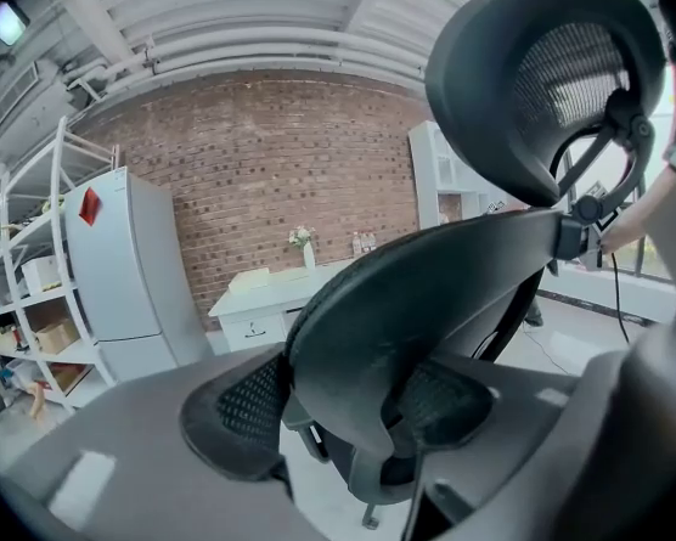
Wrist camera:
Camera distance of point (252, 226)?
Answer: 1.34 m.
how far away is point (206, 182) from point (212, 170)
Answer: 0.10 m.
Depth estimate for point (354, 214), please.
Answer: 1.58 m.
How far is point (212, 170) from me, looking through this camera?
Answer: 1.14 m.
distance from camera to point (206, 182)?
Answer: 1.15 m.
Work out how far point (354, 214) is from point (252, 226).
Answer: 0.87 m.
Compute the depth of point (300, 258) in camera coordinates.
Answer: 1.51 m.
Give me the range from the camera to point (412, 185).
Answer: 1.71 m.
